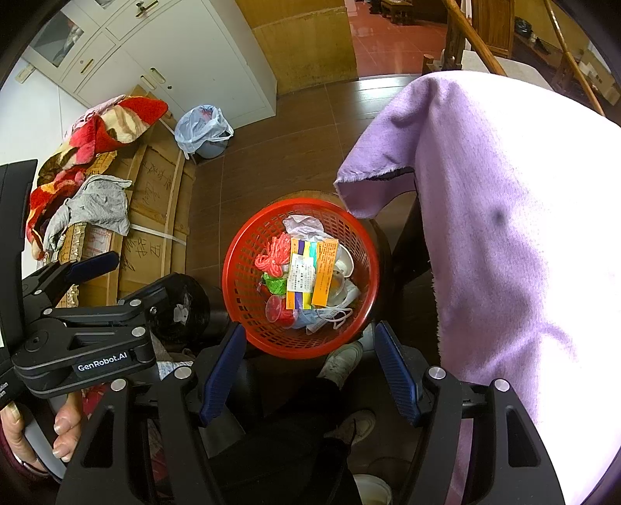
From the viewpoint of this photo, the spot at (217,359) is 8 centimeters away.
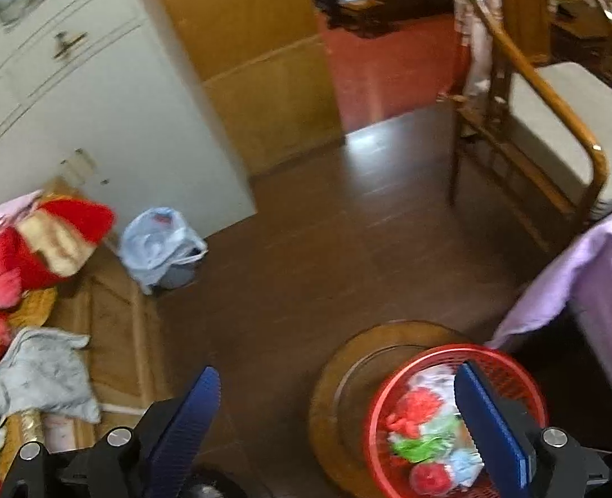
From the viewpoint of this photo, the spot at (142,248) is 111 centimeters away.
